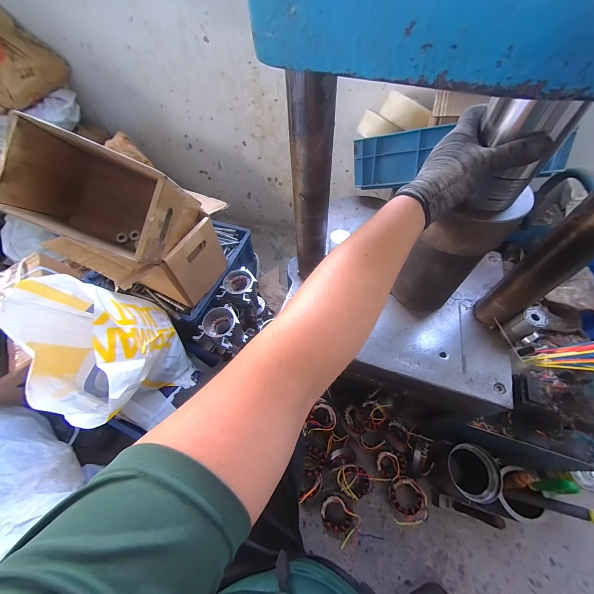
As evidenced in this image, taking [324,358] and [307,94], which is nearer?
[324,358]

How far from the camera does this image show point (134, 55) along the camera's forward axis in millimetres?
900

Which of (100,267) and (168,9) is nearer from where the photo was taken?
(100,267)

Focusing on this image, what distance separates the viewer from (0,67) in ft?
2.892

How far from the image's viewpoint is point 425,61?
8.36 inches

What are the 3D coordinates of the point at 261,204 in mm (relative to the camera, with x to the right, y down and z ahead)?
(-174, -455, 1264)

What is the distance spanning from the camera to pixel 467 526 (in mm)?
689

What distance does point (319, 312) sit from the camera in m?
0.208

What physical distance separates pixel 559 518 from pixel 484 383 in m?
0.602

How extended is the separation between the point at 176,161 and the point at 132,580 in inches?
57.54

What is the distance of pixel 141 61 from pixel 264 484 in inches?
52.22

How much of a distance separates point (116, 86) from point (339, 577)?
1577mm

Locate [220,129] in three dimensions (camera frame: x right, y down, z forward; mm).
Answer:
(-309, -678, 1033)

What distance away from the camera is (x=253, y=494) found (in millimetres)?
177

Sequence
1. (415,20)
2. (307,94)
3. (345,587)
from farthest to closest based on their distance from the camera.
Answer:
(345,587) → (307,94) → (415,20)

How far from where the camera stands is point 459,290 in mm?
578

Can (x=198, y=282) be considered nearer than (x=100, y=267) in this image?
No

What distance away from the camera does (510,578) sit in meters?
0.638

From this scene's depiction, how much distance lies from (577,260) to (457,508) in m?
0.692

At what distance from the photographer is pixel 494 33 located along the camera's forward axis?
0.604 ft

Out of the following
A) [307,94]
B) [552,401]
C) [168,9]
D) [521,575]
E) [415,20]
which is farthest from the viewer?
[168,9]

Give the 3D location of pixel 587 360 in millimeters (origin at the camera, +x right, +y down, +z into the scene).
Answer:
(516, 112, 455)

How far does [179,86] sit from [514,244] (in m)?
1.263
